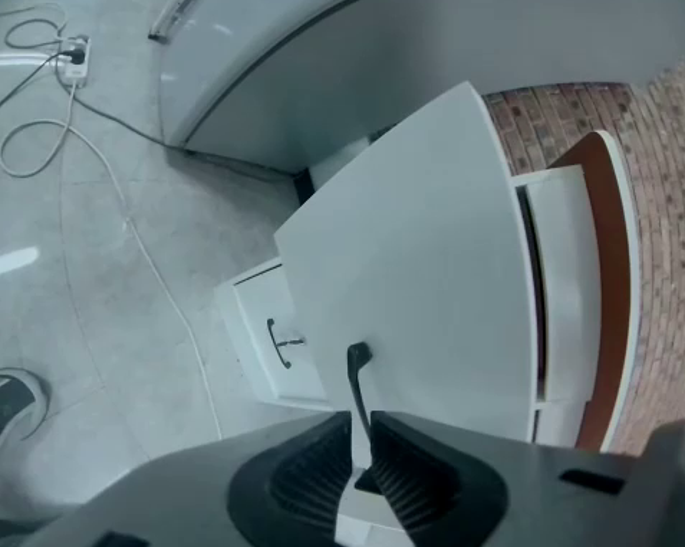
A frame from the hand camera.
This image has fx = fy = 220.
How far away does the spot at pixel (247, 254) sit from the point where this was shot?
Maybe 0.606 metres.
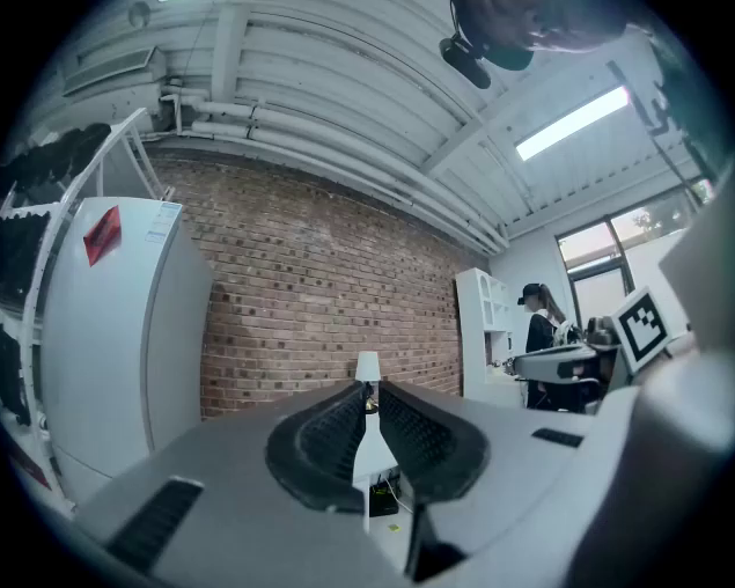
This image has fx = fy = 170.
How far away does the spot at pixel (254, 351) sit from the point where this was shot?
Maybe 0.854 metres.
